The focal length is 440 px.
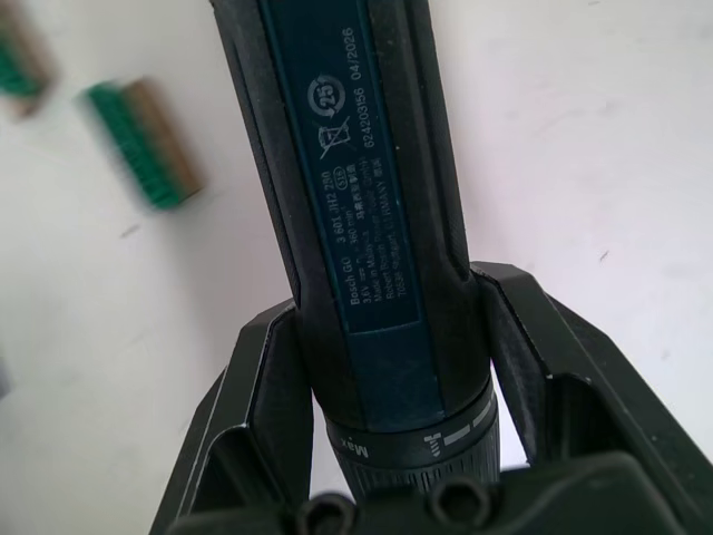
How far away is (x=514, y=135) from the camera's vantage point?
0.411 feet

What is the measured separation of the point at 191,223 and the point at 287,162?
10.7cm

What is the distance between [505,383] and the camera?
8.1 centimetres

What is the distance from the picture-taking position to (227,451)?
0.062 m

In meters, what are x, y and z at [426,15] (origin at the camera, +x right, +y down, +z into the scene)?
(0.011, -0.039, 0.067)

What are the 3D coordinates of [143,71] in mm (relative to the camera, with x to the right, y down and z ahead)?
(-76, -67, 150)

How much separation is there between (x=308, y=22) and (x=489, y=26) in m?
0.077

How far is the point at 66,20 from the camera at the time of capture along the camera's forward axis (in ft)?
0.504

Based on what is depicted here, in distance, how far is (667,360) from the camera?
0.132 m

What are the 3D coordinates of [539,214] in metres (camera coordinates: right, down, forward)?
(0.054, -0.015, 0.129)

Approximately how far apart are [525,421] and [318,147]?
55mm

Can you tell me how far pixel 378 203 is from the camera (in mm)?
69

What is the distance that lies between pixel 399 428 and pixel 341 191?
45 mm

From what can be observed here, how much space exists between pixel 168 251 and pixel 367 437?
119mm

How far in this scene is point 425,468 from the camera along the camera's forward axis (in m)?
0.083

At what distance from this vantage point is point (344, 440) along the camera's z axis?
86 mm

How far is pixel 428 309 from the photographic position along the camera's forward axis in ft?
0.245

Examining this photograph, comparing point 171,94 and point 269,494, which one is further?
point 171,94

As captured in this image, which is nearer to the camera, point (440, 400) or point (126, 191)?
point (440, 400)
